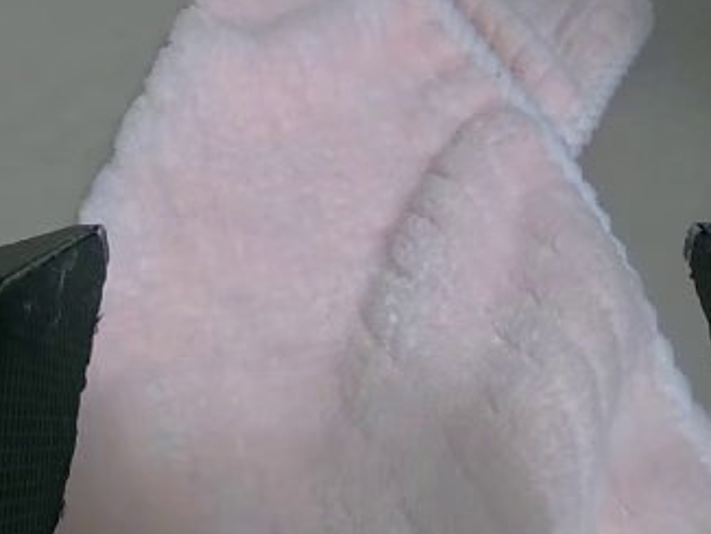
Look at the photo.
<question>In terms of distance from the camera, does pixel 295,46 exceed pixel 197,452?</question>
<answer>Yes</answer>
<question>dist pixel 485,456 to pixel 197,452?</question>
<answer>Close to 5.9 centimeters.</answer>
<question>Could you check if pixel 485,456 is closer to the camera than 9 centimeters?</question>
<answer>No</answer>
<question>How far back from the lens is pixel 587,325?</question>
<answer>Estimated at 20.4 centimeters.</answer>
